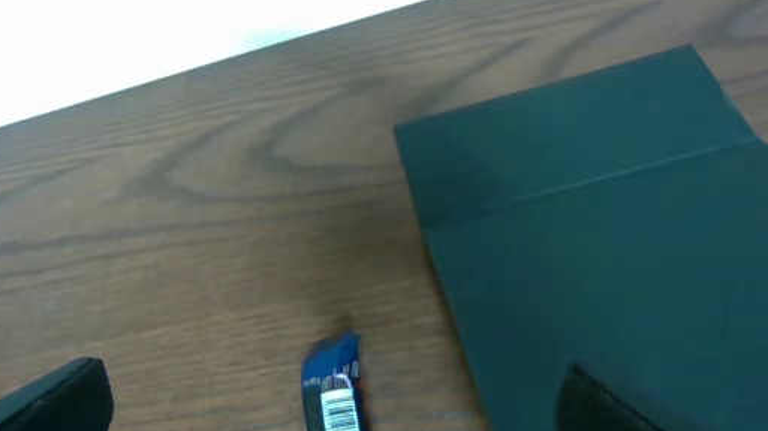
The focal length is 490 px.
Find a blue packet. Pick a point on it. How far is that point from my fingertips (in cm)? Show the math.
Where the fingertips would meet: at (324, 387), depth ≈ 9.5 cm
Blue packet: at (333, 401), depth ≈ 24.3 cm
Forward = object depth − fingertip depth = 24.3 − 9.5 = 14.8 cm
Right of the fingertips ≈ 0.3 cm
Down from the fingertips ≈ 6.0 cm
Total distance = √(forward² + right² + down²) = √(14.8² + 0.3² + 6.0²) = 16.0 cm
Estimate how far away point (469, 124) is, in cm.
32.3
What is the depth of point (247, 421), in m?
0.27
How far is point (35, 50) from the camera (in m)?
0.39
